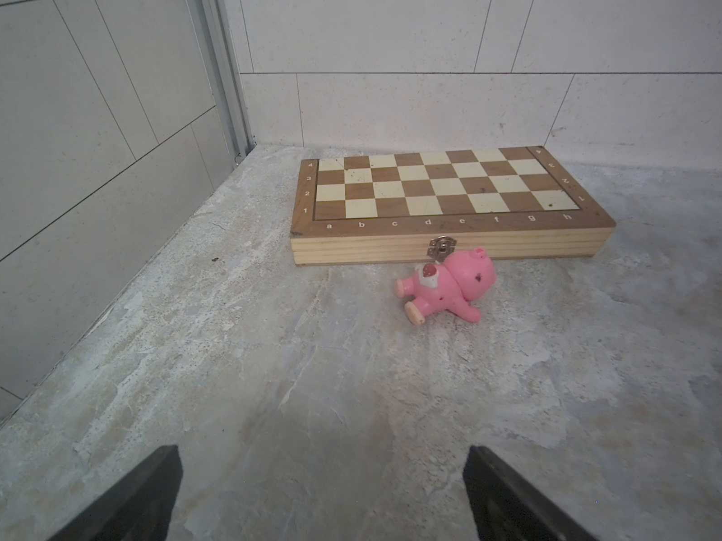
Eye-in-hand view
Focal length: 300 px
Determine the distance from the spot at pixel (198, 327) to the pink pig at (447, 288). [millimetres] Just the number.
Answer: 183
Has the board at (442, 205) got more than 600 mm of space between it and the camera? (yes/no)
Answer: No.
How much farther from the viewer is the pink pig at (447, 288) than the spot at pixel (365, 421)? [millimetres] Just the number.
Answer: 40
Is the separation between the spot at pixel (365, 206) and the camera under 100 mm? (yes/no)
Answer: No.
By how much does the camera's distance to the spot at pixel (442, 79) exceed its distance to the spot at pixel (31, 51)? [millimetres] Just the number.
Answer: 204
The board at (442, 205) and the spot at pixel (310, 404): distance? [millimetres] Just the number.
Answer: 181
